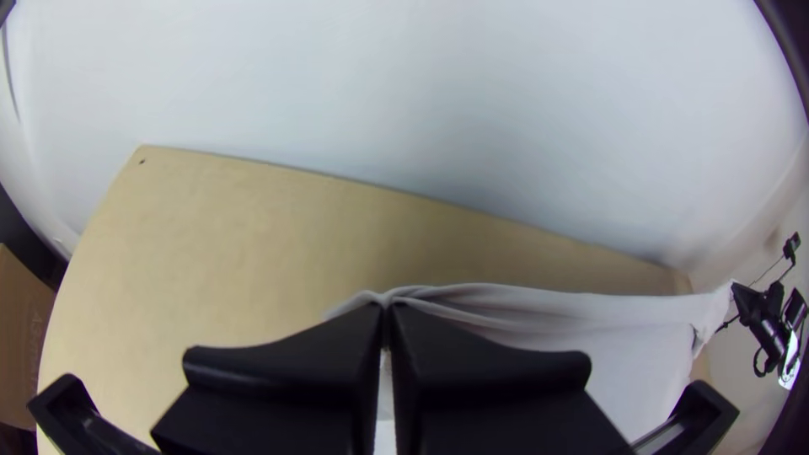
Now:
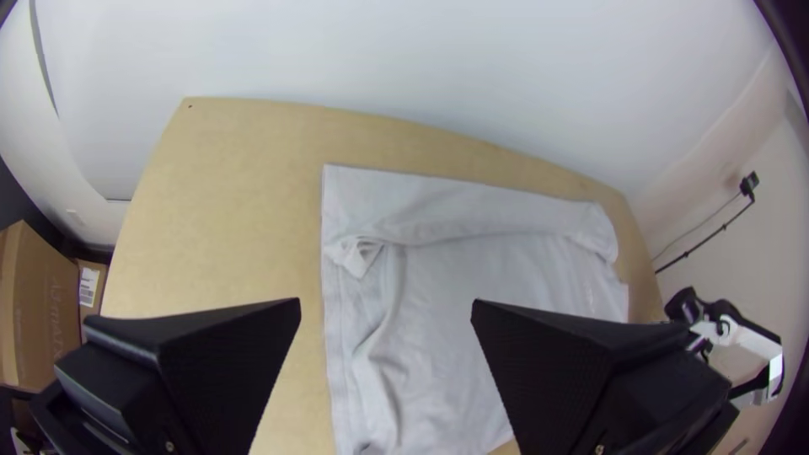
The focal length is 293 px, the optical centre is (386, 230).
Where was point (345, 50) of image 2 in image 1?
[402, 77]
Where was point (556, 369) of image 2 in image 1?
on the gripper
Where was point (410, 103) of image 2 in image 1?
[499, 179]
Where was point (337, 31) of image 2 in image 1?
[390, 37]
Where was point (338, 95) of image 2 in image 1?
[382, 158]
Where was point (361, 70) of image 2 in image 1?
[428, 117]
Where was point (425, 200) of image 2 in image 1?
hidden
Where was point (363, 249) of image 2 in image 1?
out of view
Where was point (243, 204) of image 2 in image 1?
hidden
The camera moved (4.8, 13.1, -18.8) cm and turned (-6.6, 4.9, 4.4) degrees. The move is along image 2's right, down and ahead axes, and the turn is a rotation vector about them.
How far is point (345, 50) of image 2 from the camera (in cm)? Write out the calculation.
In image 1: (402, 77)
Lens distortion: too large to triangulate
Estimated depth ~ 38.3 cm
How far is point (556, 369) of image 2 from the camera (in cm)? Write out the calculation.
In image 1: it moves with the camera, so can't triangulate
Estimated depth ~ 5.5 cm
